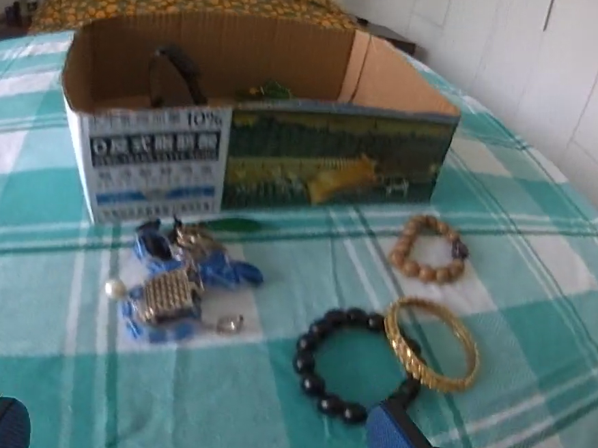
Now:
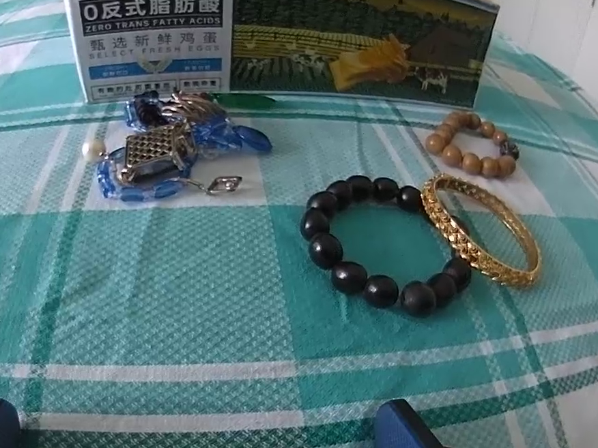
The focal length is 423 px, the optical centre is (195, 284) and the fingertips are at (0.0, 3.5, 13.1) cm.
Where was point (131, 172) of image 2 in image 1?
[153, 316]
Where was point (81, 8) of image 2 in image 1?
[91, 143]
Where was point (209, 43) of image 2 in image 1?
[205, 174]
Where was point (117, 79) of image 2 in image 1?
[122, 204]
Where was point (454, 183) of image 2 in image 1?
[411, 301]
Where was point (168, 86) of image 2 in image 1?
[167, 210]
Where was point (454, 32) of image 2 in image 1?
[418, 144]
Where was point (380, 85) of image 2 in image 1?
[350, 196]
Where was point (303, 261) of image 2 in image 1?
[296, 390]
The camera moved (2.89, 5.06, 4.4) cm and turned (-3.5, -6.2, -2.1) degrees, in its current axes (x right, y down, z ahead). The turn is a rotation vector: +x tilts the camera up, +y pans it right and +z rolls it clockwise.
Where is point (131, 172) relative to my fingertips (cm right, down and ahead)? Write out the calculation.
In image 1: (153, 316)
Lens distortion: small
Without the rotation = (153, 316) rotated by (3.5, 6.2, 2.1) degrees = (198, 289)
Shift in y = 289 - 172 = 117 px
Pixels from centre = 289 - 284 = 5 px
Depth = (focal length × move down - pixels from centre × move ahead) / shift = (423 × 5.06 - 5 × 4.4) / 117 = (2140.38 - 22) / 117 = 2118.38 / 117 = 18.1 cm
Right of the camera ≈ -2.8 cm
Down from the camera ≈ -5.0 cm
Offset = (right, down, depth) - fingertips = (-2.8, -5.0, 18.1) - (0.0, 3.5, 13.1) = (-2.8, -8.5, 5.0) cm
Would the fingertips close on that exact spot? no
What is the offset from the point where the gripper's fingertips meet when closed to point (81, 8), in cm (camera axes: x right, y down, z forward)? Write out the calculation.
In image 1: (91, 143)
Lens distortion: too large to triangulate
Depth ≈ 18.3 cm
Right of the camera ≈ -6.0 cm
Down from the camera ≈ -14.7 cm
Offset = (right, down, depth) - fingertips = (-6.0, -14.7, 18.3) - (0.0, 3.5, 13.1) = (-6.0, -18.2, 5.2) cm
Would the fingertips close on that exact spot? no
